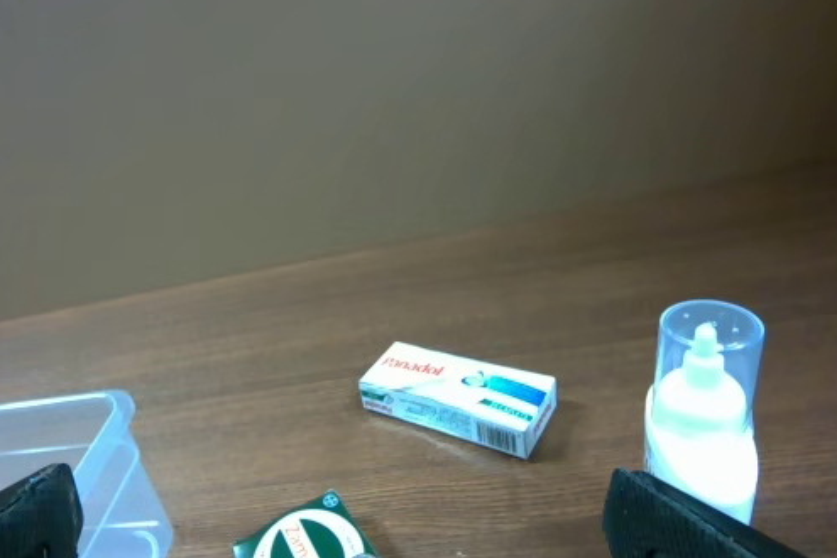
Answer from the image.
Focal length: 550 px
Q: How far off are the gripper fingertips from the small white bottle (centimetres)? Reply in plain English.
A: The small white bottle sits 14.2 cm from the gripper's fingertips.
